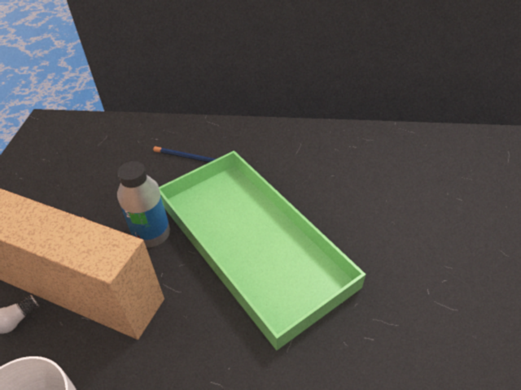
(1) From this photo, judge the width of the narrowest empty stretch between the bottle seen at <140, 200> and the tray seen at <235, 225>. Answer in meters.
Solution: 0.01
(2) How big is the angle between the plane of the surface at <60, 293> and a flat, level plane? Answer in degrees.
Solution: 90
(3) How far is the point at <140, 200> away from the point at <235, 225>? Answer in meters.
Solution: 0.13
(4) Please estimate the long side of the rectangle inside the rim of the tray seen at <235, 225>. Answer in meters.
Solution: 0.26
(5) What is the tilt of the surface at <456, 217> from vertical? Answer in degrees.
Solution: 90
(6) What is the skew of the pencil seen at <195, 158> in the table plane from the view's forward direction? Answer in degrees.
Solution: 71
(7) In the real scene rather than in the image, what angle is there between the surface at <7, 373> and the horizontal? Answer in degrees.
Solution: 89
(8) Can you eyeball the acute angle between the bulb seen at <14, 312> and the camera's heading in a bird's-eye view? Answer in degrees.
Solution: 48
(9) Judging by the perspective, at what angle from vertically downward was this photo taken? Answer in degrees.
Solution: 43
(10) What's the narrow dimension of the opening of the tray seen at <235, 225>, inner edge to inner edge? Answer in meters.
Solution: 0.12
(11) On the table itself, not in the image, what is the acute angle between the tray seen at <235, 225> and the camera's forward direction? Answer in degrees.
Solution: 35
